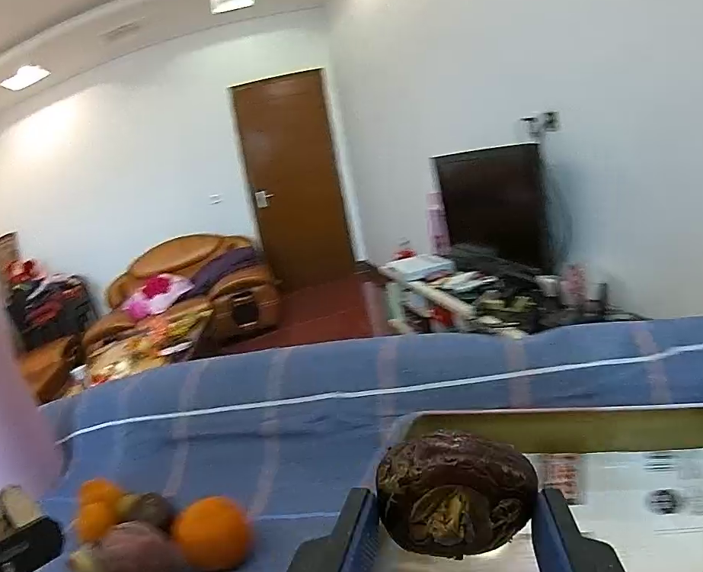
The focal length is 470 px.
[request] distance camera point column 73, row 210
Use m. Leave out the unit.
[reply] 3.82
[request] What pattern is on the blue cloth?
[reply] It has pale stripes and a thin white line running across it.
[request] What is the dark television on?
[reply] The television is on a stand cluttered with many small items.
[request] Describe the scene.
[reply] A gripper holds a dark, rounded item above a surface covered in blue cloth, with orange fruit and other produce to the left and a shallow tray to the right. Behind it is a living room with a brown leather armchair, a cluttered table, a closed brown door and a television against pale walls.
